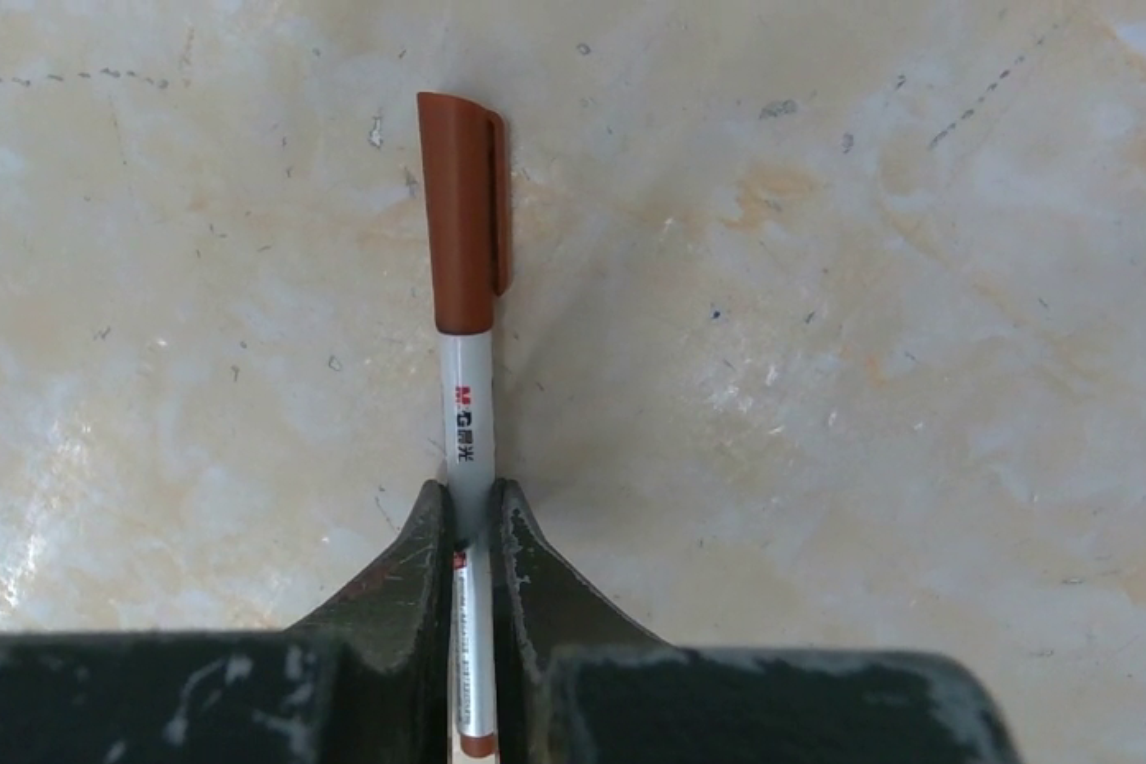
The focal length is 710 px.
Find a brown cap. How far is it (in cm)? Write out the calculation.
Position in the image: (461, 130)
Edges: (460, 98), (475, 333)
Apparent span = √((475 − 460)² + (333 − 98)²) = 235 px
Real span ≈ 4.1 cm
Depth = focal length × real span ÷ apparent span = 710 × 4.1 ÷ 235 = 12.4 cm
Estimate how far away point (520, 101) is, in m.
0.127
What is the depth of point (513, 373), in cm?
14.3
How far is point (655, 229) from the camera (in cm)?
13.0
